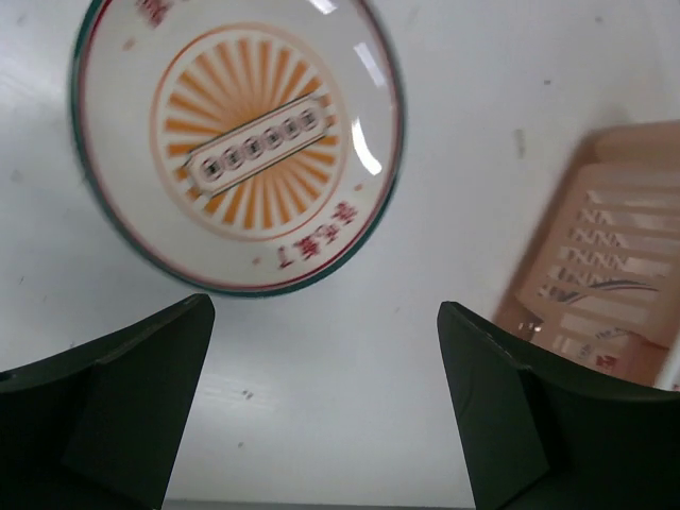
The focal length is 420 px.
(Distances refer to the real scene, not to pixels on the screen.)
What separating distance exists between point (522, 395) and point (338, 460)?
32.5 centimetres

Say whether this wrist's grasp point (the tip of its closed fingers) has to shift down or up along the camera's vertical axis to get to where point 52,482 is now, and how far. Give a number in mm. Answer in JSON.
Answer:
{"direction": "down", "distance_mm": 22}

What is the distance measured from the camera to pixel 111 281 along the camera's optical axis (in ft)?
0.74

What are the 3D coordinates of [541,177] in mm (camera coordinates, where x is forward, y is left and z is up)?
(437, -212, 85)

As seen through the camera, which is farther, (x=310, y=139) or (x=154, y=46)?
(x=310, y=139)

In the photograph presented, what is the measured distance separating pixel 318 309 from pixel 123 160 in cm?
16.4

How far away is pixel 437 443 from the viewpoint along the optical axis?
1.465 ft

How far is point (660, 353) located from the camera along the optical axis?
1.016 feet

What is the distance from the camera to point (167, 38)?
0.21 metres

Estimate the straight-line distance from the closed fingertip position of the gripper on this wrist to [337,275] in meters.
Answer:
0.17

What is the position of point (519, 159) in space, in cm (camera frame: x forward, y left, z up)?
(40.7, -17.5, 9.7)

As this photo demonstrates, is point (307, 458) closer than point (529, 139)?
Yes

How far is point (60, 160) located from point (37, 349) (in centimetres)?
9.8

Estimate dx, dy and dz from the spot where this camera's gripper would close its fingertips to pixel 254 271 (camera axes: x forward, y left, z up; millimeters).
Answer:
(111, 47, 9)

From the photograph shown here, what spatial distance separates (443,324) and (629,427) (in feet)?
0.30

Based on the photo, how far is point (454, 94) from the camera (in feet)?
1.10

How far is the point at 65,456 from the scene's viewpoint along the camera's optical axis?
7.2 centimetres

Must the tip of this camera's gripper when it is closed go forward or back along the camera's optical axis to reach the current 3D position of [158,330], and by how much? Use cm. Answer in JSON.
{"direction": "back", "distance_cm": 4.2}

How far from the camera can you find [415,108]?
31.7cm

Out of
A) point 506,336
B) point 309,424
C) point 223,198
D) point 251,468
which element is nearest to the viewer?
point 506,336

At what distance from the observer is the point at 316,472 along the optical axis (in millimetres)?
354

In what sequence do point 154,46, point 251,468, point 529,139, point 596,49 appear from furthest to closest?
point 596,49 → point 529,139 → point 251,468 → point 154,46

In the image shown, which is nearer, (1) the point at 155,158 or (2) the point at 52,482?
(2) the point at 52,482

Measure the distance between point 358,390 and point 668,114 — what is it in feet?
1.92

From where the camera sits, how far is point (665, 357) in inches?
12.10

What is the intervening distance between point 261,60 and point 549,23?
0.979 feet

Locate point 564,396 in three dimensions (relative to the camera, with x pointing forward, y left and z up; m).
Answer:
(0.066, -0.036, -0.022)
